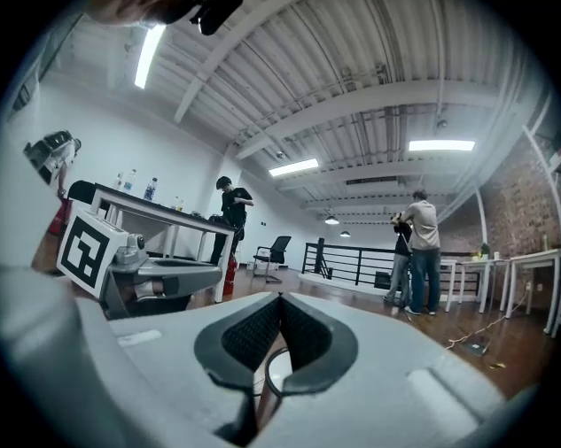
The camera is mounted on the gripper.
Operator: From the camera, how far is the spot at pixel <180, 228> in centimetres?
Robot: 231 cm
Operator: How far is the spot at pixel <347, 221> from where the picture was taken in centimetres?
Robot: 567 cm
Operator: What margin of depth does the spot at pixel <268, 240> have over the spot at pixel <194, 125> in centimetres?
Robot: 204 cm
